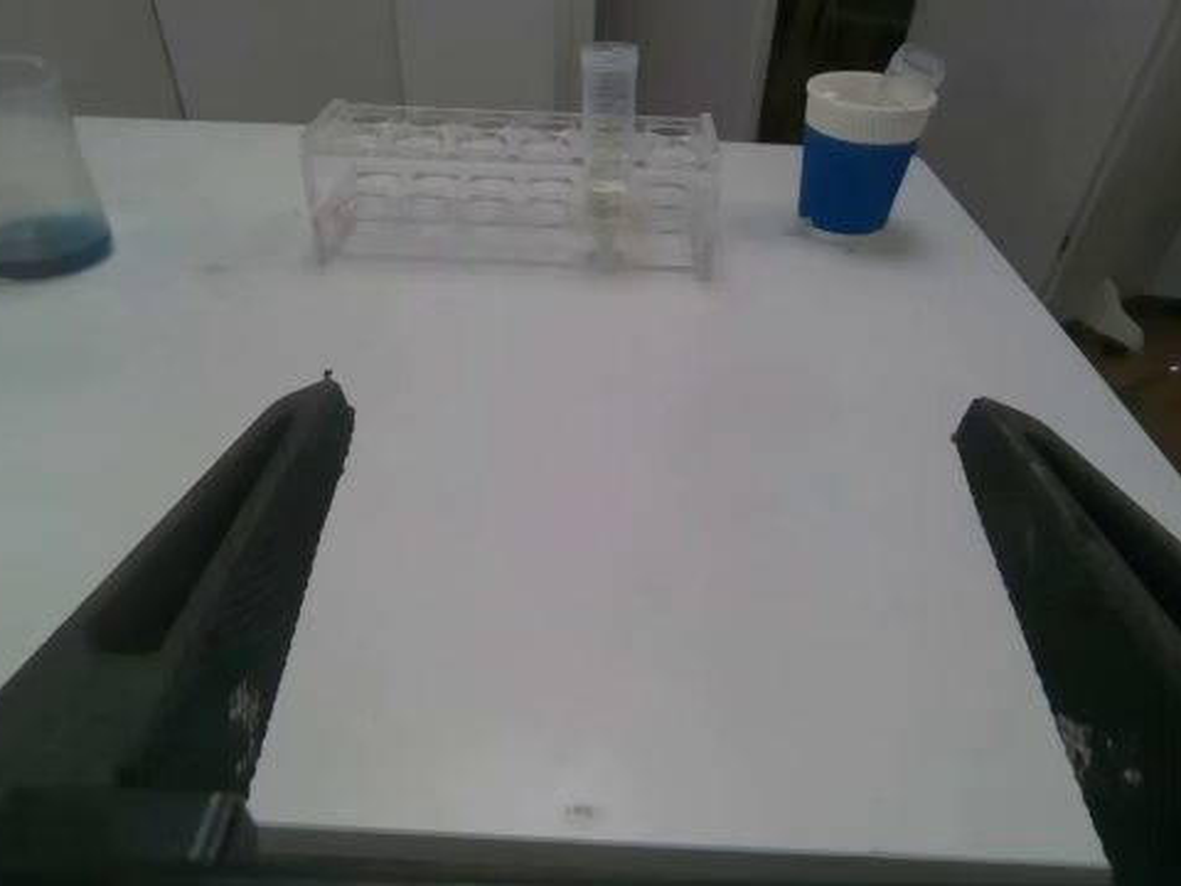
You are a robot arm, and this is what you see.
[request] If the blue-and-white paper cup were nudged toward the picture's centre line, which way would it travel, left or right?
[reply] Left
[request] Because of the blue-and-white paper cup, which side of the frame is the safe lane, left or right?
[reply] Left
